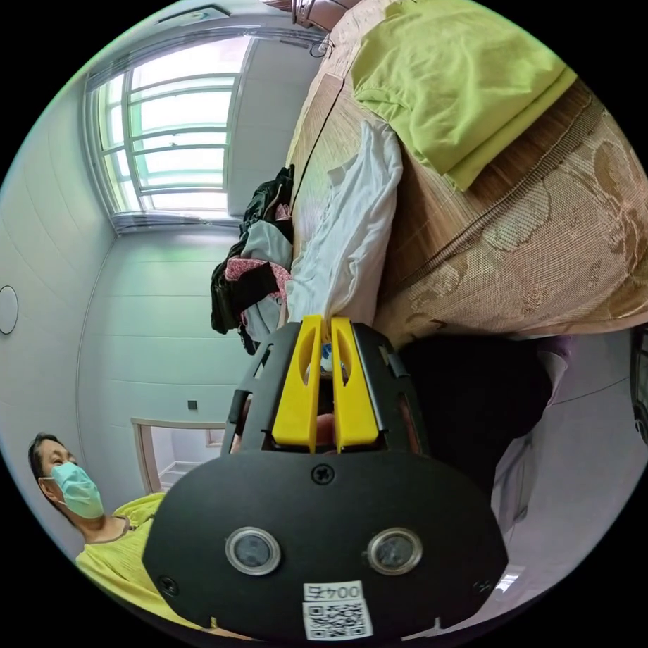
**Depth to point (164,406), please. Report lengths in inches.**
Around 71.0 inches.

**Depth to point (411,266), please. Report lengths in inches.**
Around 7.7 inches.

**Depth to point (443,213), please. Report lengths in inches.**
Around 5.9 inches.

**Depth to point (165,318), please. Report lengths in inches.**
Around 83.4 inches.

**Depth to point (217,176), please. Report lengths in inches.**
Around 81.3 inches.

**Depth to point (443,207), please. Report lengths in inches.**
Around 5.8 inches.

